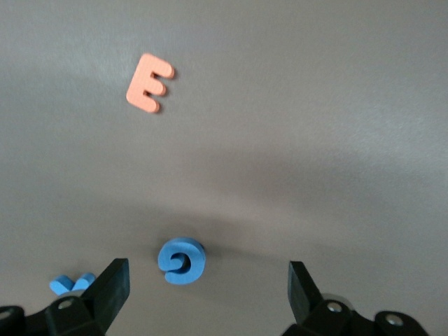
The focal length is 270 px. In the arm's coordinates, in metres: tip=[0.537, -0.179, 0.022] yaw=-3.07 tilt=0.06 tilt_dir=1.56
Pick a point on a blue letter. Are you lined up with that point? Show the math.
Blue letter: pixel (180, 259)
Spot straight below the gripper: (211, 252)
Gap right in the image: about -0.021 m
Gap up in the image: about -0.002 m
Image right, in the arm's axes = (cos(yaw), sin(yaw)) = (cos(-3.07), sin(-3.07)) = (-0.997, -0.072)
Image up, in the arm's axes = (-sin(yaw), cos(yaw)) = (0.072, -0.997)
Move = gap right * image right + gap up * image up = -0.021 * (-0.997, -0.072) + (-0.002) * (0.072, -0.997) = (0.021, 0.004) m
Goal = tip + move = (0.537, -0.179) + (0.021, 0.004) = (0.558, -0.175) m
Length of the move = sqrt(0.021^2 + 0.004^2) = 0.021 m
Lined up (within 0.02 m)? 0.021 >= 0.02, so no
